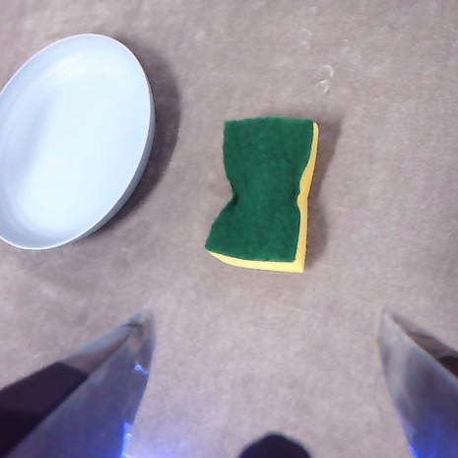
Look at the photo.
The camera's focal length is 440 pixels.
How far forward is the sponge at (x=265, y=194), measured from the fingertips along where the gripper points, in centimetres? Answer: 17.2 cm.
